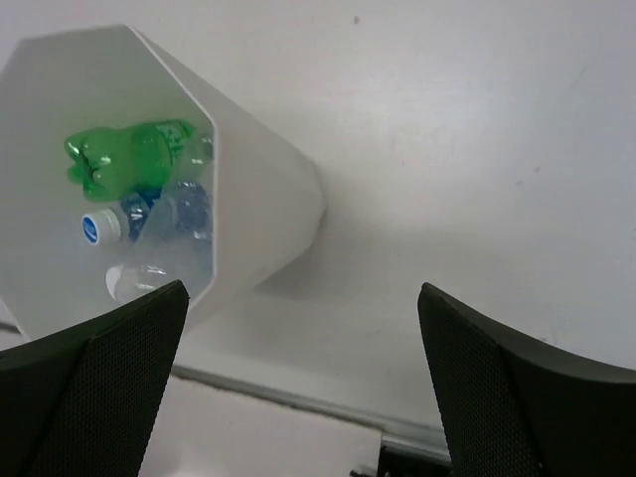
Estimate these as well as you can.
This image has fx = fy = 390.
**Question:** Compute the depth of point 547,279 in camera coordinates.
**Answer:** It's 419 millimetres away.

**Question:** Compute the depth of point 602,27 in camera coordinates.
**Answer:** It's 383 millimetres away.

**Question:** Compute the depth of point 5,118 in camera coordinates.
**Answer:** It's 278 millimetres away.

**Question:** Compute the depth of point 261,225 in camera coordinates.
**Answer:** It's 295 millimetres away.

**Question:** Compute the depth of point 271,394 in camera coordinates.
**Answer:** It's 539 millimetres away.

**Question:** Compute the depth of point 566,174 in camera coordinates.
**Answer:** It's 404 millimetres away.

